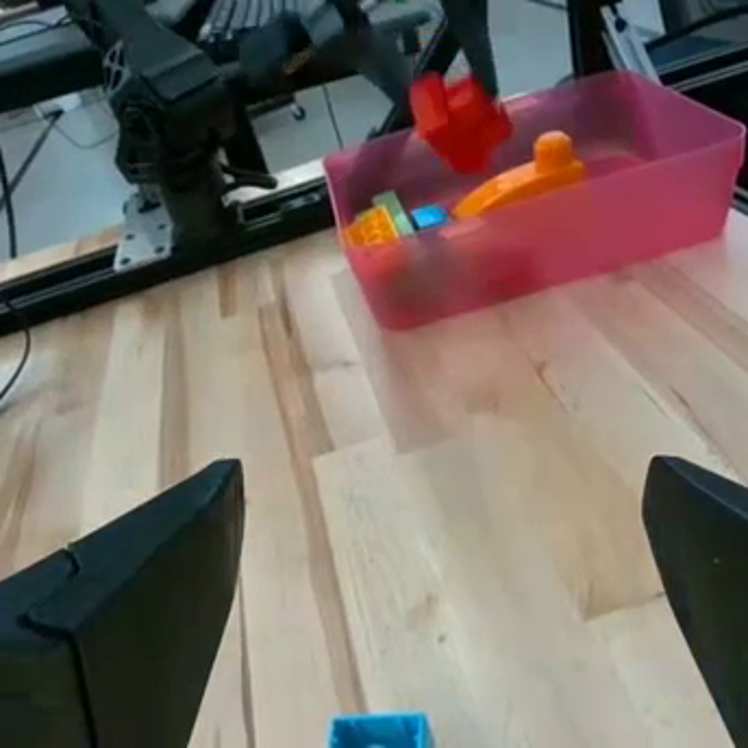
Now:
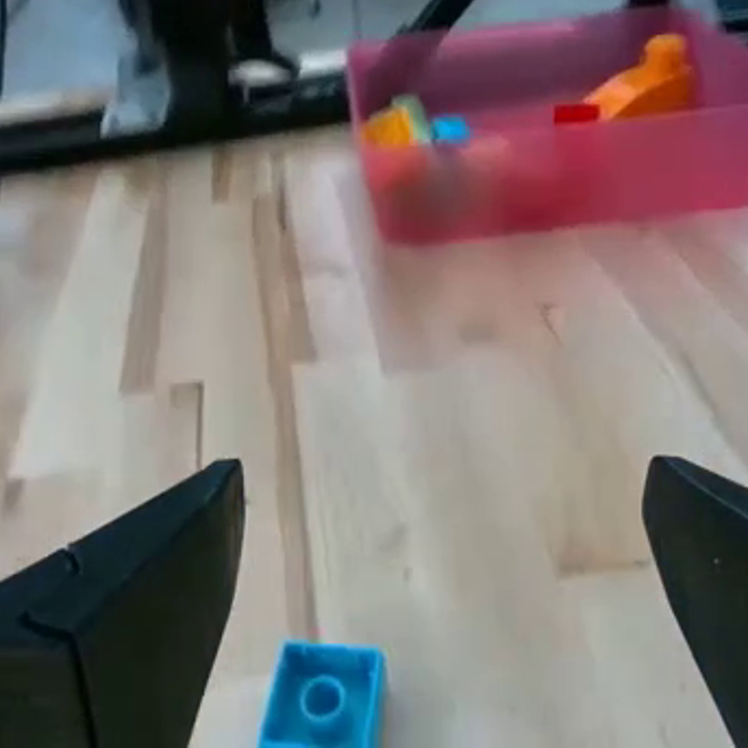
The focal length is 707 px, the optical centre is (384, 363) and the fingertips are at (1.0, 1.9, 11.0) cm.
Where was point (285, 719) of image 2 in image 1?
out of view
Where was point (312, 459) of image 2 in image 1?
[341, 546]
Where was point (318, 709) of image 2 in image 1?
out of view
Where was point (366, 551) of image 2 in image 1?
[401, 624]
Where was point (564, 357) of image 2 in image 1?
[562, 410]
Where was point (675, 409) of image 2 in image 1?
[673, 444]
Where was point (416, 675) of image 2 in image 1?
[459, 732]
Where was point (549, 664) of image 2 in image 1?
[583, 704]
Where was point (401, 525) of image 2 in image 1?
[430, 595]
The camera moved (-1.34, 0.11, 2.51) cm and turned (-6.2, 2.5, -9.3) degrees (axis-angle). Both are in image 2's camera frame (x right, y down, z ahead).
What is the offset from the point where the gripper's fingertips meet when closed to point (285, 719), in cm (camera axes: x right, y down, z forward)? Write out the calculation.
Match in image 1: out of view, so can't triangulate
Estimated depth ≈ 21.2 cm
Right of the camera = (x - centre x) × depth / focal length = (285 - 384) × 21.2 / 707 = -3.0 cm
Down from the camera = (y - centre y) × depth / focal length = (719 - 363) × 21.2 / 707 = 10.7 cm
From the fingertips = (right, down, depth) - fingertips = (-3.0, 10.7, 21.2) - (1.0, 1.9, 11.0) = (-4.0, 8.8, 10.2) cm
Between the fingers? no
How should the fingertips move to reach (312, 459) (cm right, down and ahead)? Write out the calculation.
Match in image 1: (341, 546)
Lens distortion: small
Without the rotation = (341, 546) rotated by (6.2, -2.5, 9.3) degrees = (289, 456)
Shift in x = 289 - 312 = -23 px
Pixels from centre = 289 - 384 = -95 px
Depth = (focal length × move right - pixels from centre × move ahead) / shift = (707 × (-1.34) - (-95) × 2.51) / (-23) = (-947.38 - (-238.45)) / (-23) = -708.93 / (-23) = 30.8 cm
Right of the camera = (x - centre x) × depth / focal length = (312 - 384) × 30.8 / 707 = -3.1 cm
Down from the camera = (y - centre y) × depth / focal length = (459 - 363) × 30.8 / 707 = 4.2 cm
From the fingertips = (right, down, depth) - fingertips = (-3.1, 4.2, 30.8) - (1.0, 1.9, 11.0) = (-4.1, 2.3, 19.8) cm
Between the fingers? no
